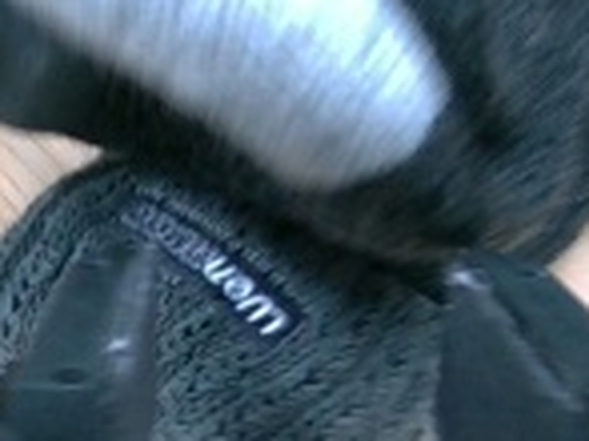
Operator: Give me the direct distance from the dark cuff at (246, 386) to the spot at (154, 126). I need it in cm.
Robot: 4.4
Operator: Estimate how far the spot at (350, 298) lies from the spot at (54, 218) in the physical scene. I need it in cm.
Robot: 5.2
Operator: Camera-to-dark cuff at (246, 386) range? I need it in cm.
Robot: 13.7
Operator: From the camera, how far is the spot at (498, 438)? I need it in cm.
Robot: 8.7
